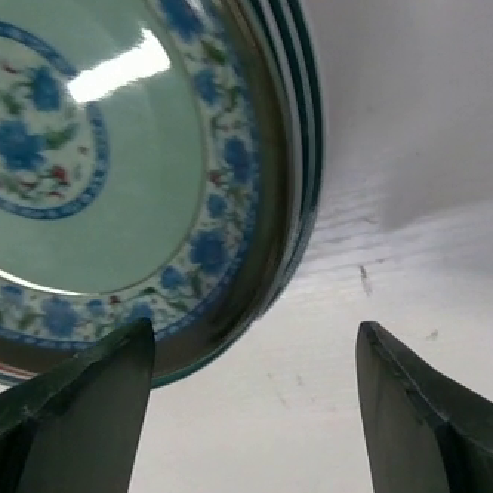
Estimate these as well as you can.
[INFO] L/R offset from the gripper to the plate near (49,175): Left: 5.8 cm
[INFO] jaw tips to the plate near (49,175) forward along the gripper's axis: 4.1 cm
